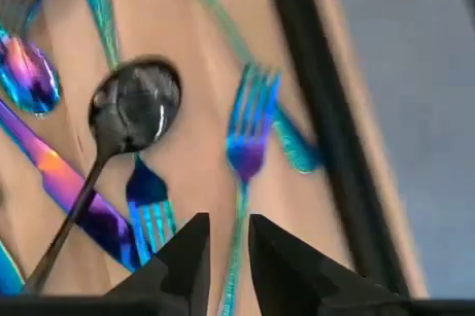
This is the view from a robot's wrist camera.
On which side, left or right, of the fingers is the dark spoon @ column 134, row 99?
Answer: left
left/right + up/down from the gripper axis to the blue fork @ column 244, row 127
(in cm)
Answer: right 1.7 and up 0.8
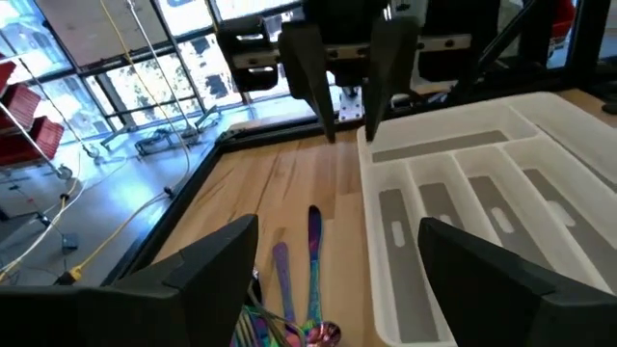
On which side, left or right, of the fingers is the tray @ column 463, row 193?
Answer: right
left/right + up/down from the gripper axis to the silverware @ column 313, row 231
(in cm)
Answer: left 0.8 and down 16.1
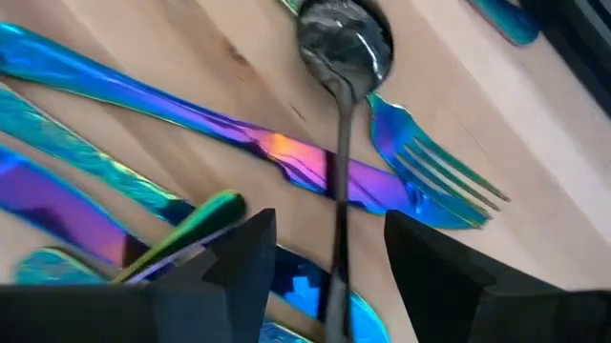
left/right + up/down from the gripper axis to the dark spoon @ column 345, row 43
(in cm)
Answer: right 0.8 and up 6.0
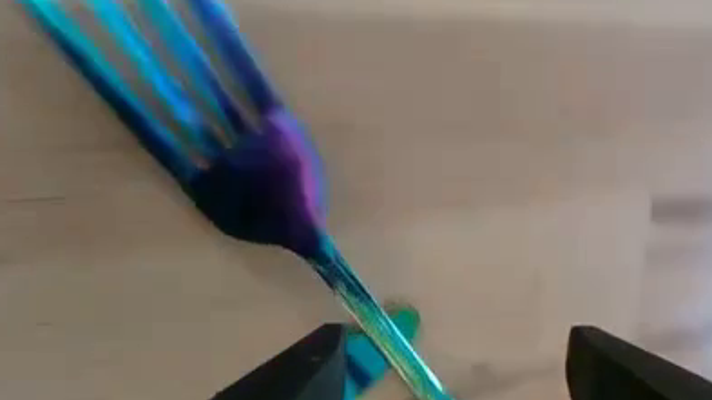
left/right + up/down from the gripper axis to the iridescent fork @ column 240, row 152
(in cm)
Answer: left 3.7 and up 3.5
